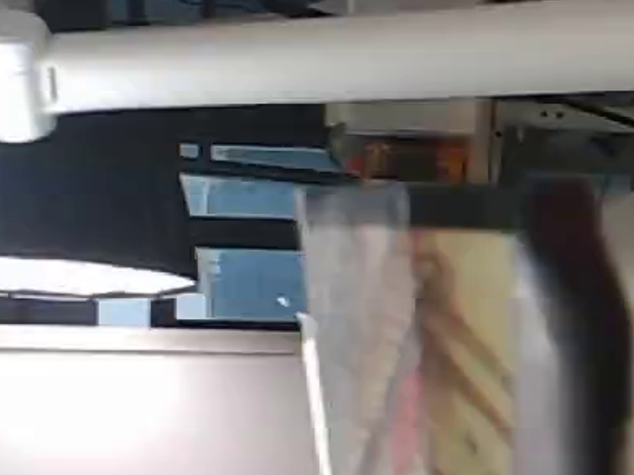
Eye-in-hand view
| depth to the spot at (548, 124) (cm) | 310 |
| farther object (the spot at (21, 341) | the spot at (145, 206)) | spot at (21, 341) |
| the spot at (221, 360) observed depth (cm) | 472 |
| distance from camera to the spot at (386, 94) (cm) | 43 |
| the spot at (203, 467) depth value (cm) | 444 |
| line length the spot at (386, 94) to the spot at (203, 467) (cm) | 409 |
